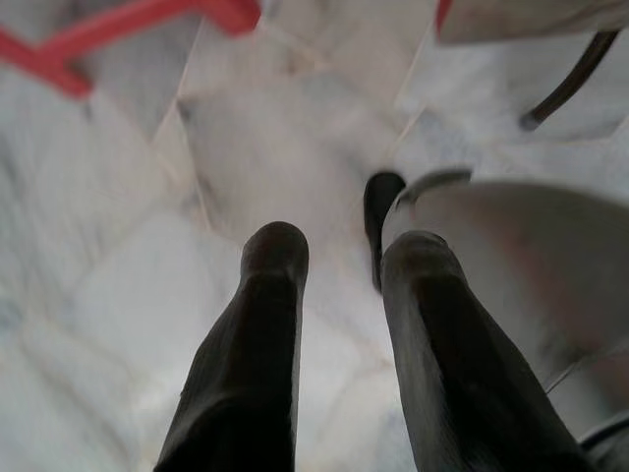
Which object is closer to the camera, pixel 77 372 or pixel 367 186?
pixel 367 186

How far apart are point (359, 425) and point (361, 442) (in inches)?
1.30

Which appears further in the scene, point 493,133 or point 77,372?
point 77,372

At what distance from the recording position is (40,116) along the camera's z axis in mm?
633

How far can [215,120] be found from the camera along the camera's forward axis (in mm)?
621

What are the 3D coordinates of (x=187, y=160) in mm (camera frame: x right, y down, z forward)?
(-208, -114, 635)

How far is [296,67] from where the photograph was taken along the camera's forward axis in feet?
1.960

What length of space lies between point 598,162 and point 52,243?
2.892 ft

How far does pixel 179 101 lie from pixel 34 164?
26.8 centimetres

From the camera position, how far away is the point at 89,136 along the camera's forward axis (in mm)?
635

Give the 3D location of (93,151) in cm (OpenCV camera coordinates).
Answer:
(-36.2, -13.0, 64.0)

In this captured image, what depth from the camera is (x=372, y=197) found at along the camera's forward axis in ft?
1.989

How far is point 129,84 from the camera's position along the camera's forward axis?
61.7cm

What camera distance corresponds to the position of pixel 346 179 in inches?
24.49

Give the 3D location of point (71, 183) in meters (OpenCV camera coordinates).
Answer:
(-0.406, -0.080, 0.652)

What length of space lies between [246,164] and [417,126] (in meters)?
0.270

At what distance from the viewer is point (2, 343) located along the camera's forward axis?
71.2 centimetres

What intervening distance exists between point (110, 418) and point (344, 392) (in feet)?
1.393

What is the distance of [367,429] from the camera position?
0.691 metres

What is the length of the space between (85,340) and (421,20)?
0.757m
